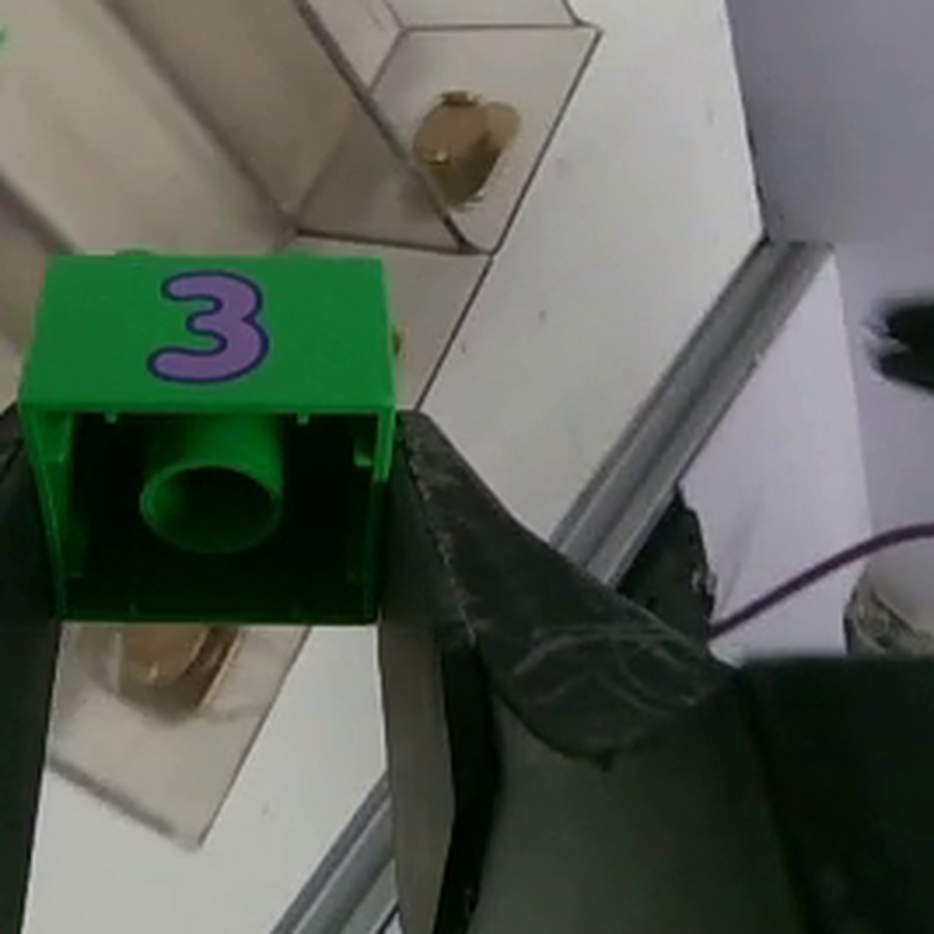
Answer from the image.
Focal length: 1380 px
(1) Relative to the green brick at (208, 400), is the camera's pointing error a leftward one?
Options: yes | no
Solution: no
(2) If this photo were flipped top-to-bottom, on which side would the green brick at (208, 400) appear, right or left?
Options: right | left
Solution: left
